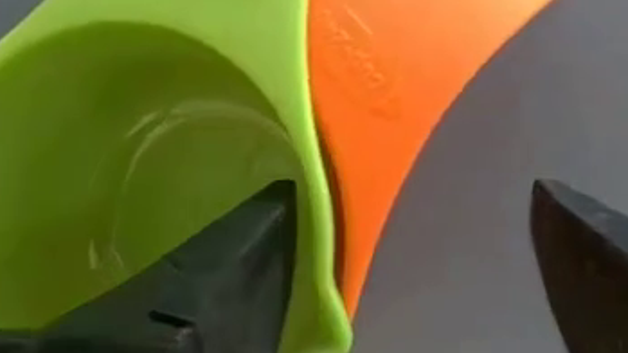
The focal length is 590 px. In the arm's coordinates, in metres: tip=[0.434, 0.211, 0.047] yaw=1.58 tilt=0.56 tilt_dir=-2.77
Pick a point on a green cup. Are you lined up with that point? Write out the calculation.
Green cup: at (22, 220)
Where the gripper would land: (448, 218)
Error right in the picture ≈ -0.075 m
Error up in the picture ≈ 0.000 m
Picture right, in the arm's axes = (cos(yaw), sin(yaw)) = (cos(1.58), sin(1.58)) = (-0.009, 1.000)
Picture up, in the arm's axes = (-sin(yaw), cos(yaw)) = (-1.000, -0.009)
Move = error right × picture right + error up × picture up = -0.075 × (-0.009, 1.000) + 0.000 × (-1.000, -0.009) = (0.001, -0.075) m
New position = tip + move = (0.434, 0.211) + (0.001, -0.075) = (0.435, 0.136) m
Distance to move = √(0.001² + (-0.075)²) = 0.075 m
Lined up (within 0.02 m)? 0.075 ≥ 0.02, so no
